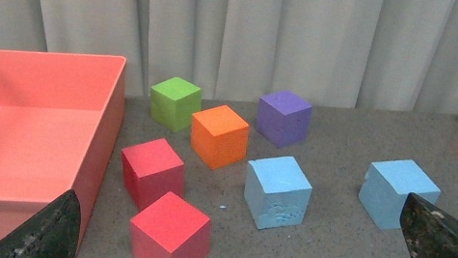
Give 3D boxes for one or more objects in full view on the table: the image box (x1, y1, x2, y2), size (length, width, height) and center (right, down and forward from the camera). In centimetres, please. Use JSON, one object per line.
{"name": "light blue cube", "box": [244, 157, 312, 229], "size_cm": [6.4, 5.4, 6.2], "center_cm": [5.4, 8.2, 47.3]}

